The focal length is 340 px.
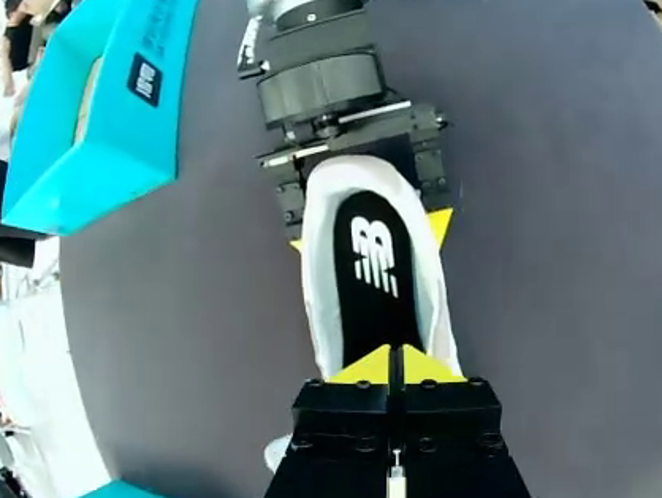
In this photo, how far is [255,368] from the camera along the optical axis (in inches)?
12.17

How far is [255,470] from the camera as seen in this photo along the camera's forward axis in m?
0.30

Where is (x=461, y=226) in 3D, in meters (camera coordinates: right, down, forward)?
(0.108, -0.018, 0.263)

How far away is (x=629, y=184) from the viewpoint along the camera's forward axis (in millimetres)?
214

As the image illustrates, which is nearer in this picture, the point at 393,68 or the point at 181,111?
the point at 393,68

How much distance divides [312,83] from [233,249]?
21.0cm

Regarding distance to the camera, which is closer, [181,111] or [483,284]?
[483,284]

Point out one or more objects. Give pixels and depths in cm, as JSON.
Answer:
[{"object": "black insole", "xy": [372, 267], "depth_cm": 24.1}]

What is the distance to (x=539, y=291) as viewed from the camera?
23.8 cm

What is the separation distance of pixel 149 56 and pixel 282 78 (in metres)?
0.29

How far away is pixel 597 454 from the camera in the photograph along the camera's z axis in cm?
19.9

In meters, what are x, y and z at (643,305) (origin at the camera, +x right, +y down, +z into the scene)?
(0.276, 0.061, 0.202)

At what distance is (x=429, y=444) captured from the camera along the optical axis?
0.07 metres

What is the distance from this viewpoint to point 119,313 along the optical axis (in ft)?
1.24

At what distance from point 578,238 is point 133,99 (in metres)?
0.46

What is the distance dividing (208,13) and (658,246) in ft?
2.12

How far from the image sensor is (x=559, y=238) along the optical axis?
0.23m

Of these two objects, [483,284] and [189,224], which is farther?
[189,224]
